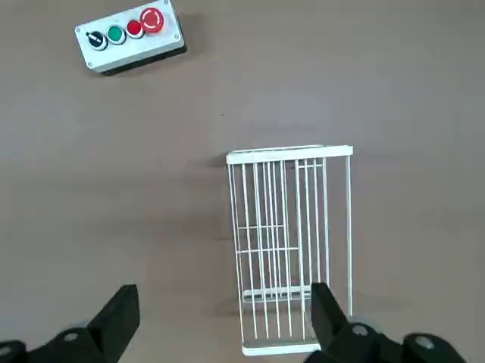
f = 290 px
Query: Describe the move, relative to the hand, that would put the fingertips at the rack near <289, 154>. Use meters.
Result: Shift 0.07 m right, 0.06 m up and 0.27 m forward.
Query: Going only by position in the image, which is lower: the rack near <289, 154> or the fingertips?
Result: The fingertips are lower in the image.
